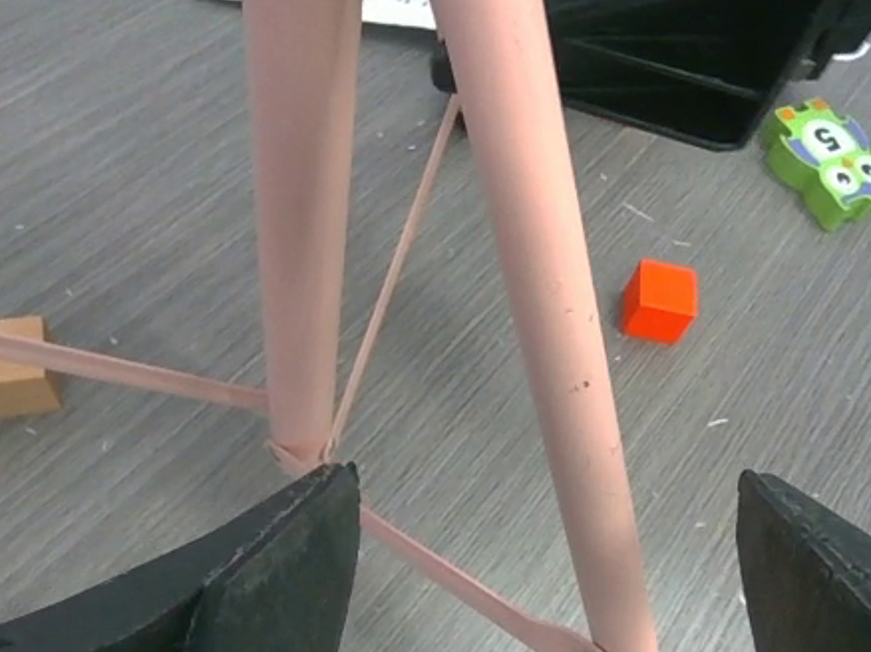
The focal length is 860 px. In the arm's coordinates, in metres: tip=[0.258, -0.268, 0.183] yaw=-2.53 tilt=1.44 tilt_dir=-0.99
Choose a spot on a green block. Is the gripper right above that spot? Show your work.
Green block: at (828, 160)
Going straight down, the gripper lands at: (546, 487)
Error right in the picture ≈ 0.179 m
Error up in the picture ≈ 0.271 m
Picture right, in the arm's axes = (cos(yaw), sin(yaw)) = (cos(-2.53), sin(-2.53)) = (-0.819, -0.574)
Picture up, in the arm's axes = (-sin(yaw), cos(yaw)) = (0.574, -0.819)
Move = error right · picture right + error up · picture up = 0.179 · (-0.819, -0.574) + 0.271 · (0.574, -0.819) = (0.009, -0.325) m
New position = tip + move = (0.258, -0.268) + (0.009, -0.325) = (0.267, -0.593) m
Distance to move = √(0.009² + (-0.325)²) = 0.325 m
Lined up (within 0.02 m)? 0.325 ≥ 0.02, so no
